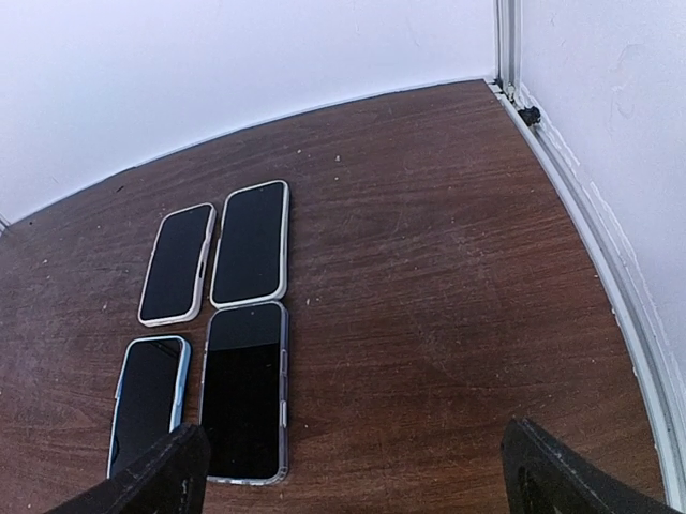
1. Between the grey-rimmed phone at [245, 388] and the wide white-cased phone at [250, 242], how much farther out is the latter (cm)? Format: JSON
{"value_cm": 8.8}
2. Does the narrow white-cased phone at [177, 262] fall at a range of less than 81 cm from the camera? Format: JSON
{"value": true}
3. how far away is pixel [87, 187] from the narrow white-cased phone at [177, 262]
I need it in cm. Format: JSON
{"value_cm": 41.1}
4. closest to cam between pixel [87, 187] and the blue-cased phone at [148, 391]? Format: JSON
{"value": "blue-cased phone at [148, 391]"}
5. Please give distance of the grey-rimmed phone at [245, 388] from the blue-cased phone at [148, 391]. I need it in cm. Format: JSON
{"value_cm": 10.0}
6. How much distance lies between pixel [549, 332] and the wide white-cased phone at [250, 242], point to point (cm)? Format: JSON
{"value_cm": 27.9}
